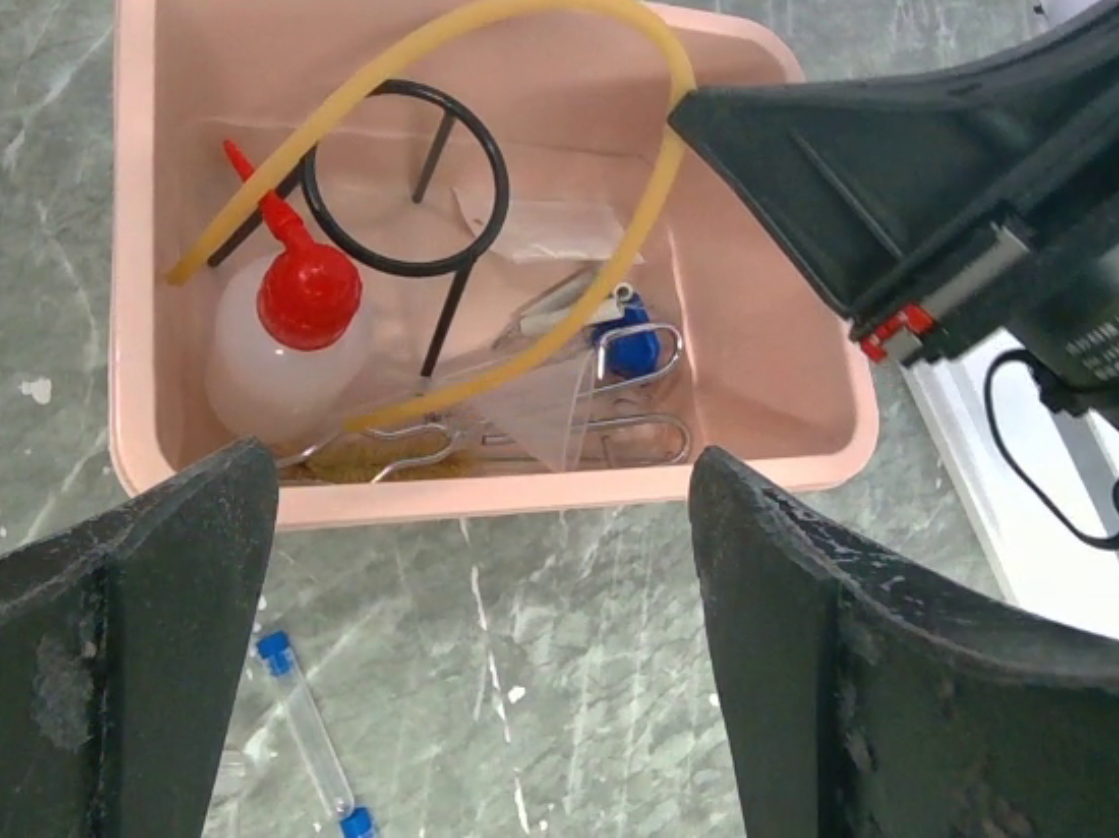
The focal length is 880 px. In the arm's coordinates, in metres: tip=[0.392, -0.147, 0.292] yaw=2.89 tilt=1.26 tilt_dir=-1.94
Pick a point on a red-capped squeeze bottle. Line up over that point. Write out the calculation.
Red-capped squeeze bottle: at (287, 358)
Spot straight below the gripper: (278, 593)
Gap right in the picture ≈ -0.017 m
Gap up in the picture ≈ 0.072 m
Picture right, in the arm's axes = (cos(yaw), sin(yaw)) = (cos(2.89), sin(2.89)) = (-0.969, 0.249)
Picture up, in the arm's axes = (-sin(yaw), cos(yaw)) = (-0.249, -0.969)
Move = gap right · picture right + gap up · picture up = -0.017 · (-0.969, 0.249) + 0.072 · (-0.249, -0.969) = (-0.001, -0.074) m
Goal = tip + move = (0.392, -0.147) + (-0.001, -0.074) = (0.391, -0.221) m
Length of the move = √((-0.001)² + (-0.074)²) = 0.074 m
Lined up to begin with (within 0.02 m)? 0.074 ≥ 0.02, so no
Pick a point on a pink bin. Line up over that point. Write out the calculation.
Pink bin: at (251, 15)
Spot straight below the gripper: (278, 593)
Gap right in the picture ≈ -0.047 m
Gap up in the picture ≈ 0.208 m
Picture right, in the arm's axes = (cos(yaw), sin(yaw)) = (cos(2.89), sin(2.89)) = (-0.969, 0.249)
Picture up, in the arm's axes = (-sin(yaw), cos(yaw)) = (-0.249, -0.969)
Move = gap right · picture right + gap up · picture up = -0.047 · (-0.969, 0.249) + 0.208 · (-0.249, -0.969) = (-0.006, -0.213) m
Goal = tip + move = (0.392, -0.147) + (-0.006, -0.213) = (0.386, -0.360) m
Length of the move = √((-0.006)² + (-0.213)²) = 0.213 m
Lined up to begin with (within 0.02 m)? 0.213 ≥ 0.02, so no
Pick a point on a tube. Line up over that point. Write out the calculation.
Tube: at (359, 86)
Spot straight below the gripper: (278, 593)
Gap right in the picture ≈ -0.008 m (as if seen from straight overhead; perspective puts the point's pixel right of the landing spot)
Gap up in the picture ≈ 0.160 m
Picture right, in the arm's axes = (cos(yaw), sin(yaw)) = (cos(2.89), sin(2.89)) = (-0.969, 0.249)
Picture up, in the arm's axes = (-sin(yaw), cos(yaw)) = (-0.249, -0.969)
Move = gap right · picture right + gap up · picture up = -0.008 · (-0.969, 0.249) + 0.160 · (-0.249, -0.969) = (-0.032, -0.157) m
Goal = tip + move = (0.392, -0.147) + (-0.032, -0.157) = (0.360, -0.304) m
Length of the move = √((-0.032)² + (-0.157)²) = 0.160 m
Lined up to begin with (within 0.02 m)? 0.160 ≥ 0.02, so no
